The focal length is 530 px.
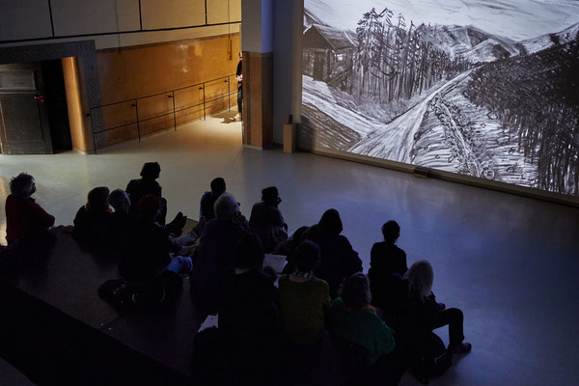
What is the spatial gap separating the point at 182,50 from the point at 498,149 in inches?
279

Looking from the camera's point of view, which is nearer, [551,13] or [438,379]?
[438,379]

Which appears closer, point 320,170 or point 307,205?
point 307,205

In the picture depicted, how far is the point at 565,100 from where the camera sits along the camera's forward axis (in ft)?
24.0

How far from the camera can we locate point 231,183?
834cm

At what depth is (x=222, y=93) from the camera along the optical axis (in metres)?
13.5

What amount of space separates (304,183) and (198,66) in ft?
17.6

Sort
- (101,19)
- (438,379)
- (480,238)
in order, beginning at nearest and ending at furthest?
(438,379) < (480,238) < (101,19)

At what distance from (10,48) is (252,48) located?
4.06 metres

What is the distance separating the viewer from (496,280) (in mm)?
5645

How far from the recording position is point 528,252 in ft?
20.6

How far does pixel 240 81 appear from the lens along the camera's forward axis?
1259 cm

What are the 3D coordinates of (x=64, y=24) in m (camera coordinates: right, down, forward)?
(-3.86, -2.89, 9.04)

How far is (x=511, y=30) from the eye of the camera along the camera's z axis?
7.42 meters

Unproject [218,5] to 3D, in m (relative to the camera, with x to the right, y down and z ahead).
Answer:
(-1.65, -4.38, 12.29)

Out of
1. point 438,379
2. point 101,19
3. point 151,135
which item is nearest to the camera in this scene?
point 438,379

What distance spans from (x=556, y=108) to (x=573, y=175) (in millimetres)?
985

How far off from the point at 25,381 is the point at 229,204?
2.13 m

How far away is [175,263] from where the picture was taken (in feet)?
14.0

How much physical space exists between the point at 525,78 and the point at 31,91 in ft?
27.0

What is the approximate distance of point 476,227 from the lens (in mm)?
6922

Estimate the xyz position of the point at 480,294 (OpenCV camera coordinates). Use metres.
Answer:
(1.94, 1.04, 5.36)

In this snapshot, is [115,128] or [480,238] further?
[115,128]
